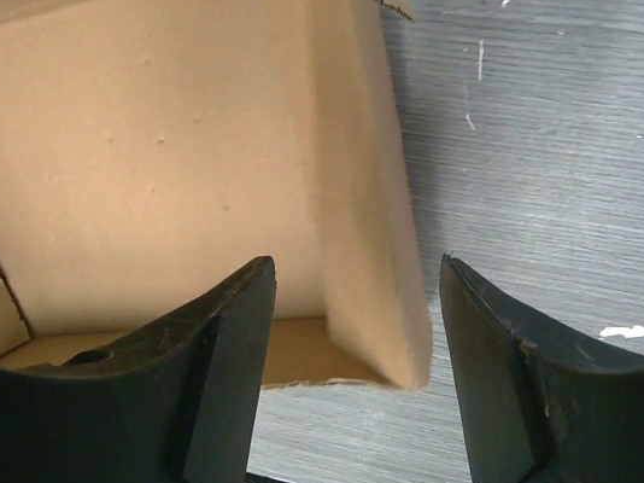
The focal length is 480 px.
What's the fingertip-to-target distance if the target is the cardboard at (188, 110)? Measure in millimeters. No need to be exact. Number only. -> 134
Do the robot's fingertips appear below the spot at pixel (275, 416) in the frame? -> no
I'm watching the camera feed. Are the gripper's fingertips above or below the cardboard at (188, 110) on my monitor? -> below
